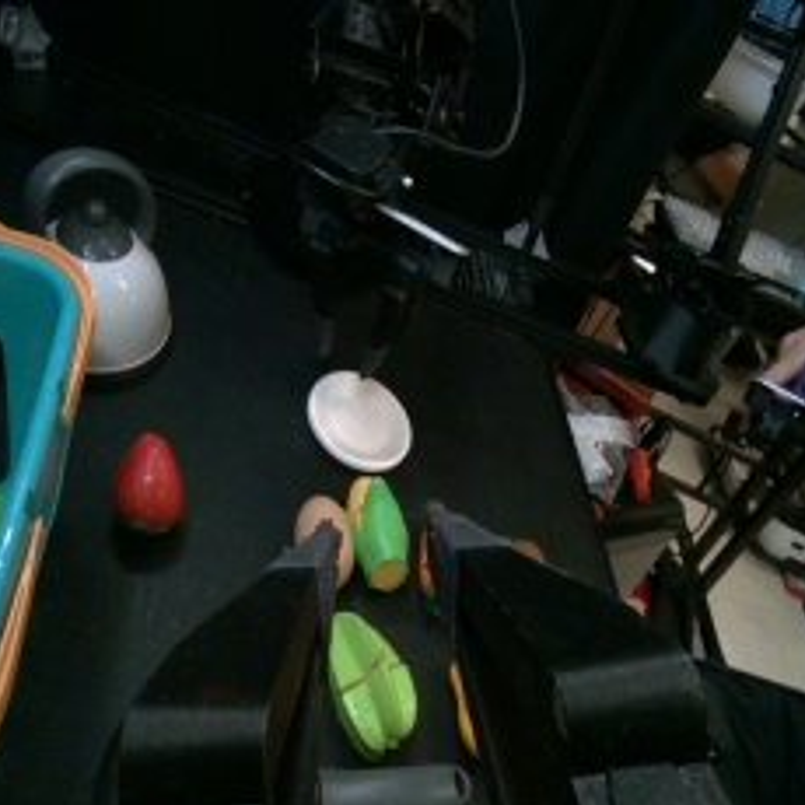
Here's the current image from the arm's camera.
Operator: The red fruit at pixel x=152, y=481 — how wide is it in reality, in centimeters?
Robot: 4 centimeters
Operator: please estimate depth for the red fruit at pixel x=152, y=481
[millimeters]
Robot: 358 millimeters
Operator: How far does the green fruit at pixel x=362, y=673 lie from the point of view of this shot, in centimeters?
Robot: 34 centimeters
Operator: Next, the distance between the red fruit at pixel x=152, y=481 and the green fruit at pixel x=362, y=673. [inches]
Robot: 6 inches
